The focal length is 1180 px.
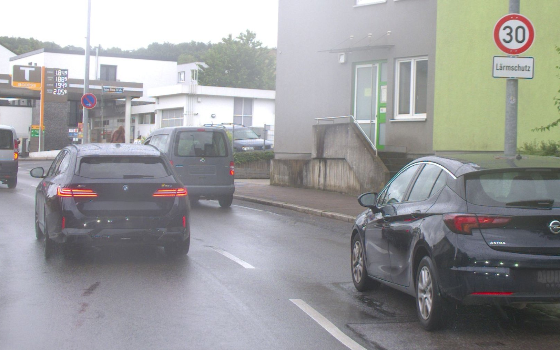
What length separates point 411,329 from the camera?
9.98m

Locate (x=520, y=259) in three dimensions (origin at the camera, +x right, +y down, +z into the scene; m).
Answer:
(1.79, 0.62, 8.82)

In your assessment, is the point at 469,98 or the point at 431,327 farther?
the point at 469,98

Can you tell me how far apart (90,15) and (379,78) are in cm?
1563

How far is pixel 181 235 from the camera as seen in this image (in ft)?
47.7

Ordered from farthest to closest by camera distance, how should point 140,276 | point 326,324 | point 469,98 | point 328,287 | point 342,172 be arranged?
point 342,172, point 469,98, point 140,276, point 328,287, point 326,324

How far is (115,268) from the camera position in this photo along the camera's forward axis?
1442 cm

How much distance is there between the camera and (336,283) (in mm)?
13108

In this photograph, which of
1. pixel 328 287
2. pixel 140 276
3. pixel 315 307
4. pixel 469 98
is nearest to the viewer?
pixel 315 307

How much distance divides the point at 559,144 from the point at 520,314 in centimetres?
1552

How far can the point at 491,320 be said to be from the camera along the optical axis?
8903 millimetres

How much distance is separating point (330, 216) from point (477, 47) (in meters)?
5.31

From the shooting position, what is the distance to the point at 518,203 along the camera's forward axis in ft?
28.8

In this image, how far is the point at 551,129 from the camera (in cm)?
2390

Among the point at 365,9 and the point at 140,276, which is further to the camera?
the point at 365,9

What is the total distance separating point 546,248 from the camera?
891cm

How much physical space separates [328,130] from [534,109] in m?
9.15

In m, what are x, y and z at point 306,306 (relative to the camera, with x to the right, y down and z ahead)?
(0.26, 1.26, 11.40)

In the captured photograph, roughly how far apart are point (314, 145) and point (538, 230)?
25980 mm

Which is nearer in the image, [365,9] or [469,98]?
[469,98]

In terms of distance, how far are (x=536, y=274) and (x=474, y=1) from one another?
695 inches

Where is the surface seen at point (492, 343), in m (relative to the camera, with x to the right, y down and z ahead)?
(1.61, 1.27, 8.99)

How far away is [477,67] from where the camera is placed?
25.6 meters
